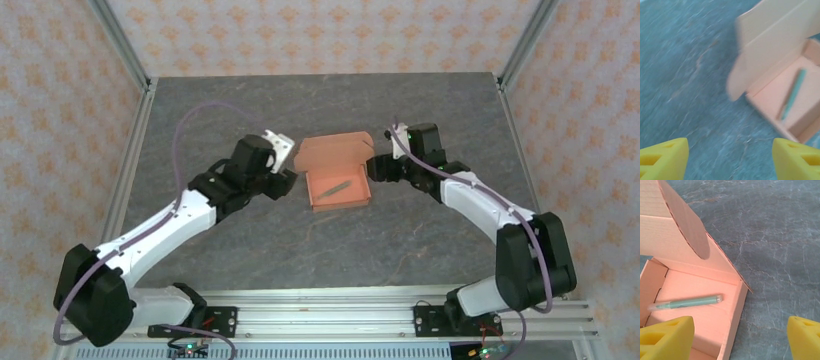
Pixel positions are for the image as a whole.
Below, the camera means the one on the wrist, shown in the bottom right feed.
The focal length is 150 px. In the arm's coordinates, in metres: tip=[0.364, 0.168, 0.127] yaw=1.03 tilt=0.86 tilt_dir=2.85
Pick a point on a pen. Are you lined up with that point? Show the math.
Pen: pixel (685, 302)
Going straight down, the gripper lands at: (764, 324)
Gap right in the picture ≈ -0.114 m
Gap up in the picture ≈ 0.029 m
Picture right, in the arm's axes = (cos(yaw), sin(yaw)) = (cos(1.03), sin(1.03)) = (0.515, 0.857)
Picture up, in the arm's axes = (-sin(yaw), cos(yaw)) = (-0.857, 0.515)
Move = gap right × picture right + gap up × picture up = -0.114 × (0.515, 0.857) + 0.029 × (-0.857, 0.515) = (-0.084, -0.083) m
Goal = tip + move = (0.364, 0.168) + (-0.084, -0.083) = (0.280, 0.085) m
Distance to move = √((-0.084)² + (-0.083)²) = 0.118 m
Lined up (within 0.02 m)? 0.118 ≥ 0.02, so no
